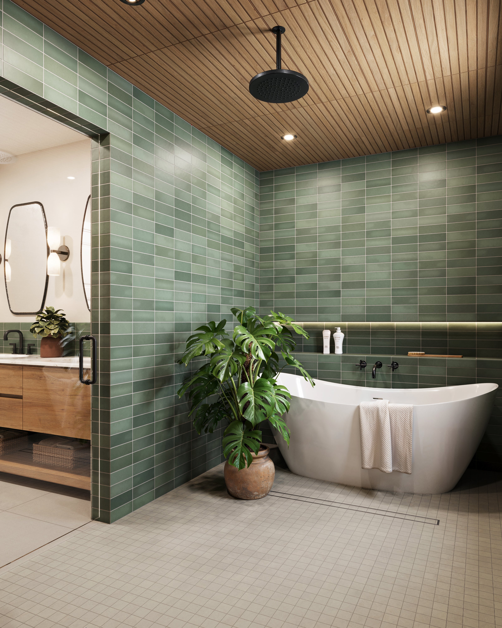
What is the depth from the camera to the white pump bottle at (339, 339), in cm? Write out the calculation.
Opposite edges: (338, 326), (338, 354)
Actual span parallel to the image plane ≈ 26.2 cm
Span in pixels = 354 - 326 = 28 px
Focal length ≈ 440 px
Distance from the camera = focal length · actual span / span in pixels = 440 · 26.2 / 28 = 411.7 cm
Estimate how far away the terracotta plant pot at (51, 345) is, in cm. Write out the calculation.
Opposite edges: (40, 349), (63, 349)
Actual span parallel to the image plane ≈ 13.5 cm
Span in pixels = 63 - 40 = 23 px
Distance from the camera = focal length · actual span / span in pixels = 440 · 13.5 / 23 = 258.3 cm
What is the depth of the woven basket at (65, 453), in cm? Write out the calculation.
Opposite edges: (32, 448), (90, 457)
Actual span parallel to the image plane ≈ 36.2 cm
Span in pixels = √((90 - 32)² + (457 - 448)²) = 59 px
Distance from the camera = focal length · actual span / span in pixels = 440 · 36.2 / 59 = 270.0 cm
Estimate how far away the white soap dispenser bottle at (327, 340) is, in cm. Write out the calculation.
Opposite edges: (326, 329), (326, 353)
Actual span parallel to the image plane ≈ 23.1 cm
Span in pixels = 353 - 329 = 24 px
Distance from the camera = focal length · actual span / span in pixels = 440 · 23.1 / 24 = 423.5 cm
